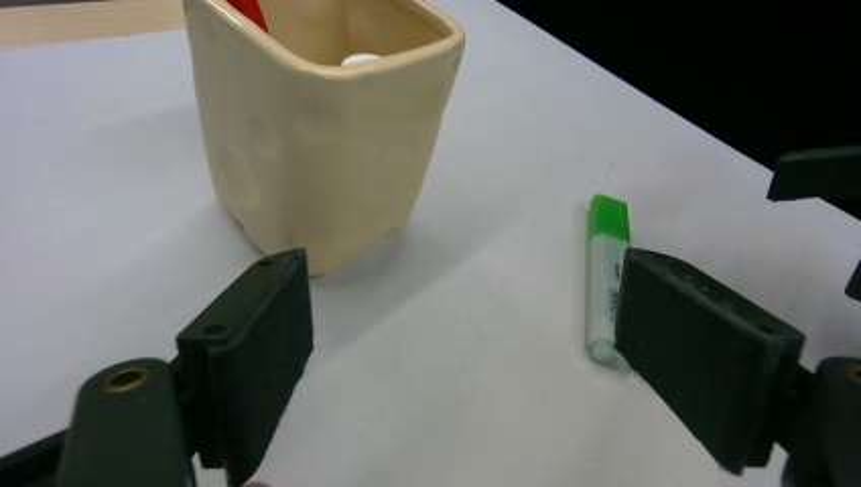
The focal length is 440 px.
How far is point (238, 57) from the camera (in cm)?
14.2
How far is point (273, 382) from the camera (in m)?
0.08
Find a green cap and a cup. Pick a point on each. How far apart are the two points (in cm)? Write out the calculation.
Green cap: at (608, 210), depth ≈ 28.4 cm
Cup: at (321, 126), depth ≈ 14.1 cm
Offset in the image plane ≈ 15.0 cm
Depth offset = 28.4 - 14.1 = 14.3 cm
Straight-line distance = √(offset in the image plane² + depth offset²) = √(15.0² + 14.3²) = 20.7 cm
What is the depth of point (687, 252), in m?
0.30
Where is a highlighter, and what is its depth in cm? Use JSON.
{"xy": [608, 244], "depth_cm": 26.2}
